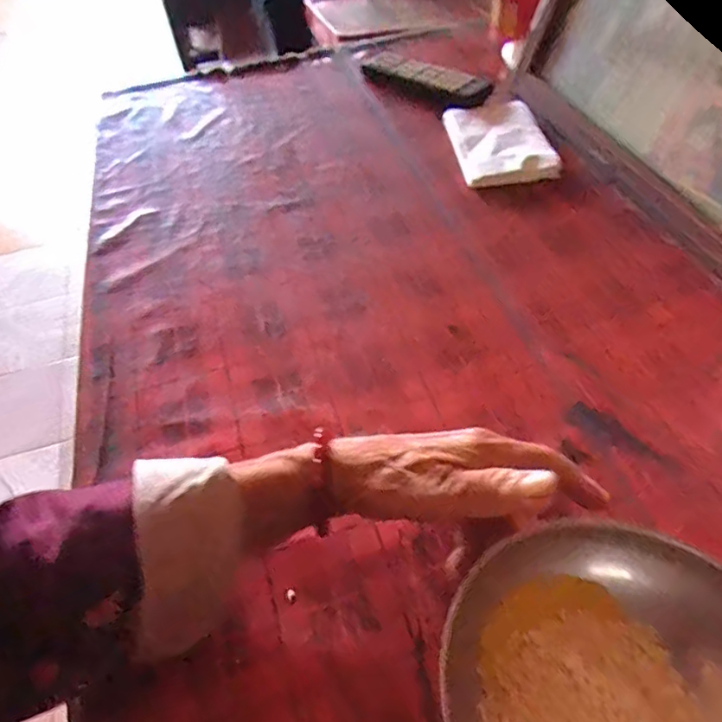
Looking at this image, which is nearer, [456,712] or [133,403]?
[456,712]

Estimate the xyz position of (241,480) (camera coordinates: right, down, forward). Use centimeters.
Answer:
(-6.2, 6.2, 28.7)

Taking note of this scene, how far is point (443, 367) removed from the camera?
1.375 ft

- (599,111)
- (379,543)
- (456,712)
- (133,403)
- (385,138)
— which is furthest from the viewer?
(385,138)

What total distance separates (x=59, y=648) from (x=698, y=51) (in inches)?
24.92

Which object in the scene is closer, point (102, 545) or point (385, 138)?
point (102, 545)

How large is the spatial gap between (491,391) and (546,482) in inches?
6.17

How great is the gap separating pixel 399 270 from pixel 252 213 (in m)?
0.176

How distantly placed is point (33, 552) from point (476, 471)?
0.685ft

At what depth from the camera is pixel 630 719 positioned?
245 mm

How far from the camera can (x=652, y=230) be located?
19.47 inches

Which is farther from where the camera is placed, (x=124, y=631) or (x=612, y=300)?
(x=612, y=300)

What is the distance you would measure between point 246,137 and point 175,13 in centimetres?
180.0

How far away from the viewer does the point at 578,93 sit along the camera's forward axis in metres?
0.594

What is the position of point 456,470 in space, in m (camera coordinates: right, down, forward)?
(0.047, 0.053, 0.268)

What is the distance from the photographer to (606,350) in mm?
418

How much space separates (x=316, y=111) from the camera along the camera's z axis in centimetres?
69.2

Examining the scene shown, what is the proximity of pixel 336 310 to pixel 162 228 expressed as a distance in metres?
0.212

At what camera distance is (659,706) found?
0.252 metres

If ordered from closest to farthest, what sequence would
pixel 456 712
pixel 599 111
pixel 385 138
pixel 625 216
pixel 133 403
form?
pixel 456 712 < pixel 133 403 < pixel 625 216 < pixel 599 111 < pixel 385 138

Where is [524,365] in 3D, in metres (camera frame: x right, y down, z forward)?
(0.122, 0.003, 0.413)

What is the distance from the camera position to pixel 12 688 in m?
0.255

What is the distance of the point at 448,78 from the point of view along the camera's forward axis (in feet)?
2.209
